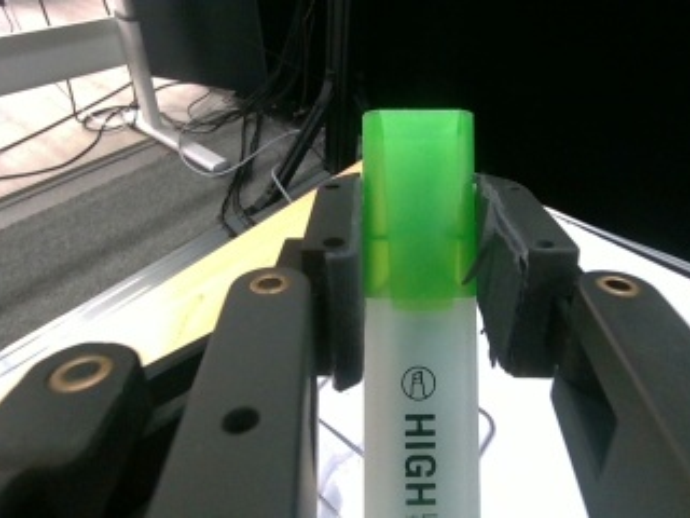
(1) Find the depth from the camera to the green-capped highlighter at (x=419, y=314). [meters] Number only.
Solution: 0.09
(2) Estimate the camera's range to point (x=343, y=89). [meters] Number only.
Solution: 1.32
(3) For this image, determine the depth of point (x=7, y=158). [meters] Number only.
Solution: 1.69
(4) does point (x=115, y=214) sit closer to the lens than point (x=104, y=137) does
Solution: Yes
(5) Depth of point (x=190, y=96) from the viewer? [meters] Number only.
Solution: 2.21
